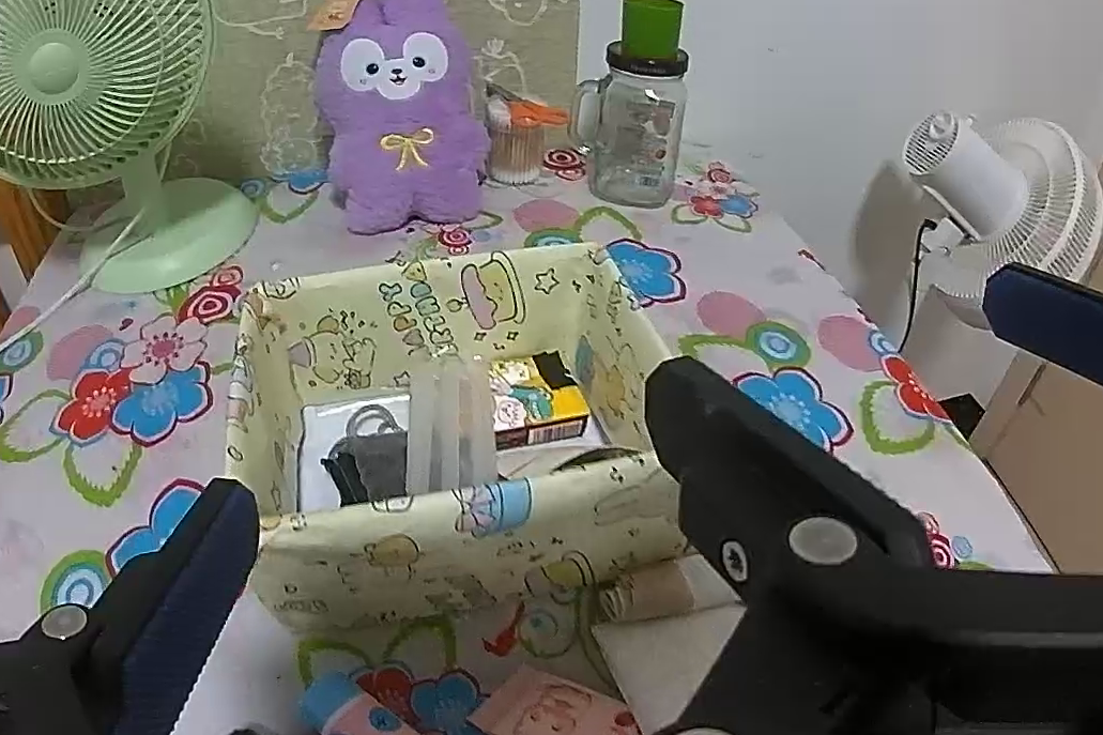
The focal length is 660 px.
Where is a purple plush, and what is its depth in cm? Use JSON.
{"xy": [395, 74], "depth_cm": 52.1}
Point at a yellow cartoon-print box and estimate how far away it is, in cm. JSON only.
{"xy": [318, 339], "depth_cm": 35.2}
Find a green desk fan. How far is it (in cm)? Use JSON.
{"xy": [67, 26], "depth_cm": 32.2}
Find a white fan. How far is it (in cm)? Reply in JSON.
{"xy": [1019, 190], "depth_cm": 59.3}
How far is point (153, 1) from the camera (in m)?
0.35
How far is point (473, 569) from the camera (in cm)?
25.5
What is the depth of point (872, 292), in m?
0.93
